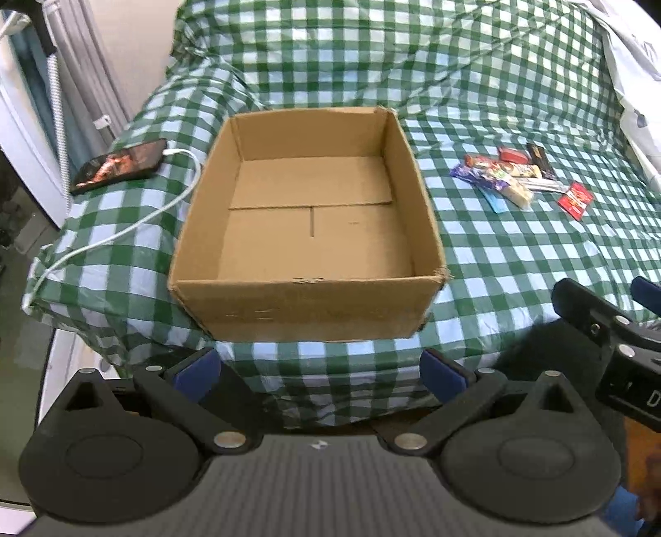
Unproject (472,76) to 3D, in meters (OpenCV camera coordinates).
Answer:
(0.395, -0.524, 0.609)

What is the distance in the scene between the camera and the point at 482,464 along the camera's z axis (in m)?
0.05

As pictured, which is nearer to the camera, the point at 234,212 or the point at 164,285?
the point at 164,285

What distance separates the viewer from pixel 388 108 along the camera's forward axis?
0.68 metres

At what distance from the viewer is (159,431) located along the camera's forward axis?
0.184 ft

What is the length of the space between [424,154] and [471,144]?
5.40 inches

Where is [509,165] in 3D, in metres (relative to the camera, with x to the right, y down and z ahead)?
(0.405, -0.237, 0.543)

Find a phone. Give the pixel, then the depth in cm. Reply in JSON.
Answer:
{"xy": [120, 166], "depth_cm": 35.0}

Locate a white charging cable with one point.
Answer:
(136, 223)

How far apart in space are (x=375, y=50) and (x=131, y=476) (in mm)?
819

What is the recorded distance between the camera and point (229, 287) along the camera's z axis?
0.961 feet

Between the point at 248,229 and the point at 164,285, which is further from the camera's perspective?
the point at 248,229

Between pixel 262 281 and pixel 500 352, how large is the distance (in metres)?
0.34

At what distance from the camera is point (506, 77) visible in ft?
1.95

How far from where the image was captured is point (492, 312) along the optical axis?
1.270 feet

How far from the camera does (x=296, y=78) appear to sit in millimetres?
644

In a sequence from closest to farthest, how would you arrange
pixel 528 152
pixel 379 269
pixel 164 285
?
pixel 164 285, pixel 379 269, pixel 528 152

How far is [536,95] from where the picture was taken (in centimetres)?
61.2

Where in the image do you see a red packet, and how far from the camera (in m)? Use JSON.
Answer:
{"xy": [575, 199], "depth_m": 0.498}

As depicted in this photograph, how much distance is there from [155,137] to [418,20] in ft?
2.15
